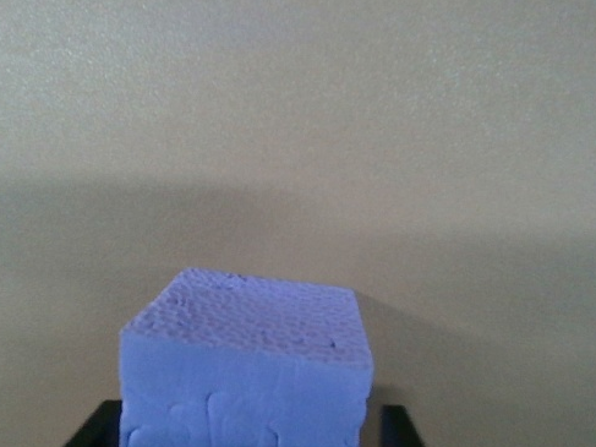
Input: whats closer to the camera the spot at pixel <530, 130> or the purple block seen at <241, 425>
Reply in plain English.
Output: The nearer one is the purple block seen at <241, 425>.
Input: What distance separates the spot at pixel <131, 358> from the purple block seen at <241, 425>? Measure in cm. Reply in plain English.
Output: 2.9 centimeters or so.
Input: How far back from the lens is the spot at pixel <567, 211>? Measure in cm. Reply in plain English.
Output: 15.6 centimeters.
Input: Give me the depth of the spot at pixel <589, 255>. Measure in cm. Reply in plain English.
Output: The camera is 15.8 centimeters from the spot at pixel <589, 255>.
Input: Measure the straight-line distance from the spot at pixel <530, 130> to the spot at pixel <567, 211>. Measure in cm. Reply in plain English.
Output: Best guess: 2.9 centimeters.
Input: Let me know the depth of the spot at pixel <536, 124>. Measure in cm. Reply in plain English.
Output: About 15.3 centimeters.
